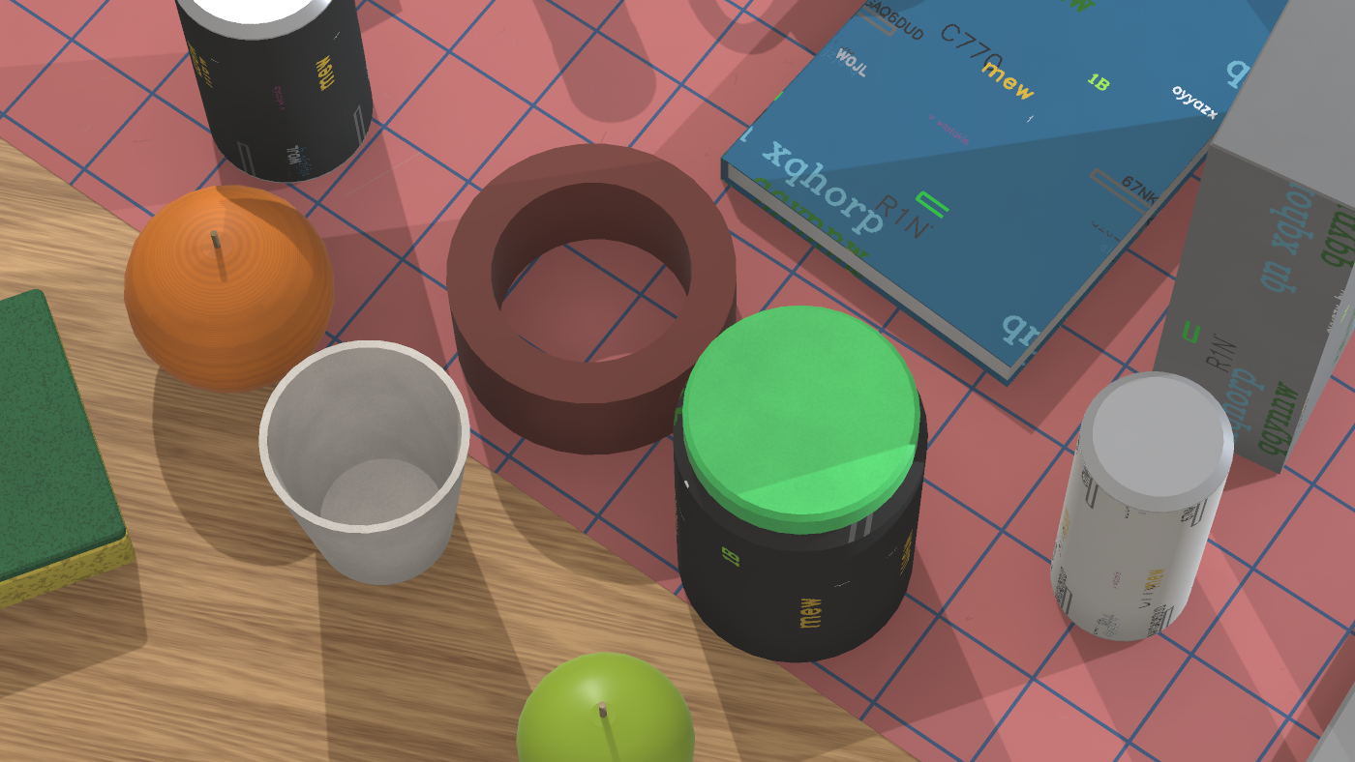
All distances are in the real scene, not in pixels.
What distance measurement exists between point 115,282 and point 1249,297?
448 mm

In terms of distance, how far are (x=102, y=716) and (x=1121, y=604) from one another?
380mm

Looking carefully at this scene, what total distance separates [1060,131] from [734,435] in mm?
252

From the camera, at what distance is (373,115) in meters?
1.450

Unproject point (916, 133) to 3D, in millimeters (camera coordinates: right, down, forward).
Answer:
(94, -97, 1422)

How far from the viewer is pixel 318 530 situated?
51.16 inches

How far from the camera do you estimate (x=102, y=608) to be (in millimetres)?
1364

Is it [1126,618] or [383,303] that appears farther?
[383,303]

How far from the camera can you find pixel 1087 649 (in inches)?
53.21

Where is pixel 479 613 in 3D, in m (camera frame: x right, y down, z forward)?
(-0.075, 0.088, 1.361)

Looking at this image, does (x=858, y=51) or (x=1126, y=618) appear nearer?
(x=1126, y=618)

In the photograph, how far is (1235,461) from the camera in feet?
4.536

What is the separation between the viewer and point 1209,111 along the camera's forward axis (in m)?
1.425

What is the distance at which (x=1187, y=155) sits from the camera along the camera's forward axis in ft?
4.648

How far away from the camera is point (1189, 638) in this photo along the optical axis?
135.3 centimetres

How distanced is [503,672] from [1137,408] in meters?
0.267
